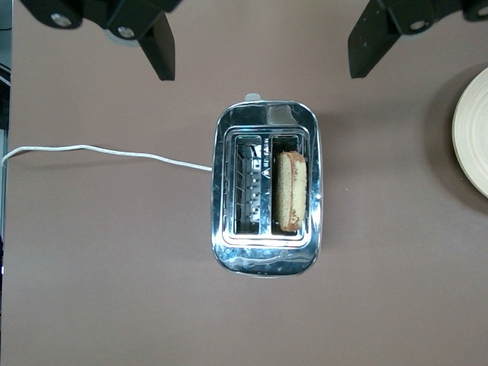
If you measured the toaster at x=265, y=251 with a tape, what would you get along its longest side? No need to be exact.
0.25m.
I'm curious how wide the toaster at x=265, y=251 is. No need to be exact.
0.16m.
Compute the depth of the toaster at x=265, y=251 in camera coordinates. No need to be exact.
0.40m.
